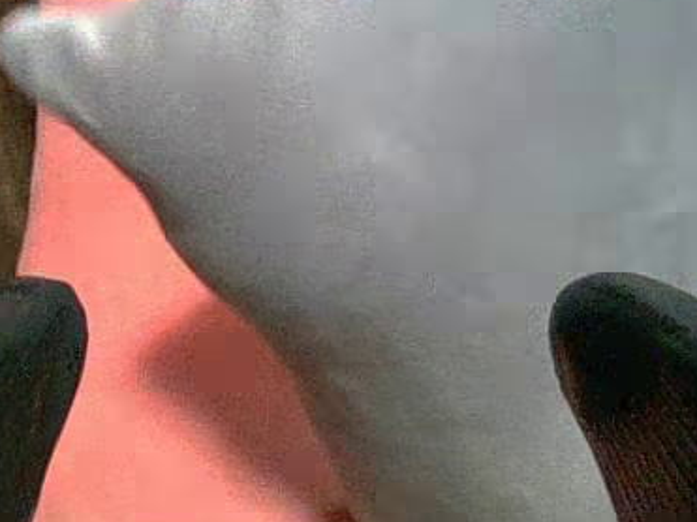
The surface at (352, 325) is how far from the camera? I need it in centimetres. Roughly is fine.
Around 22 cm.
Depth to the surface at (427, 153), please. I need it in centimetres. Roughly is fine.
Around 19 cm.
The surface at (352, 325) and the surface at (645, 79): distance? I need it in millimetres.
Around 98 mm.
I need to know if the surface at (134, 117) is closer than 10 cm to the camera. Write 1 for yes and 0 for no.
0
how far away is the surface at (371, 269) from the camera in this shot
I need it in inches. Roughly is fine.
Around 8 in.
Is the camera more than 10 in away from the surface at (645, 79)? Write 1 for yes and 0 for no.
0
